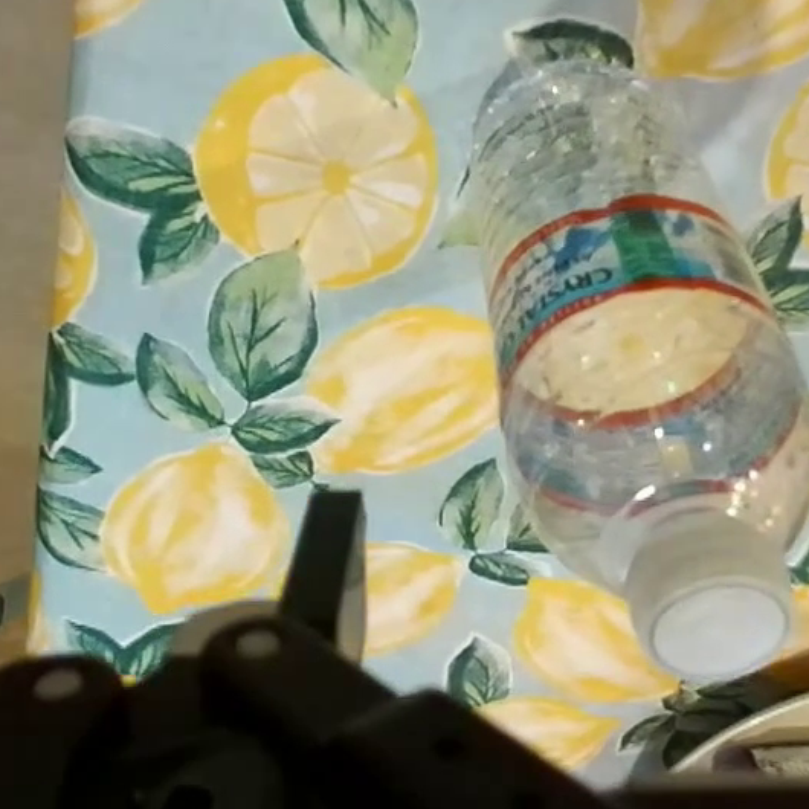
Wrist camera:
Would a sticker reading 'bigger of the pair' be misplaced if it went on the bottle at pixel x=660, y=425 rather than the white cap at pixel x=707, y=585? No
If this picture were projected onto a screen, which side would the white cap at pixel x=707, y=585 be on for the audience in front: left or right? Right
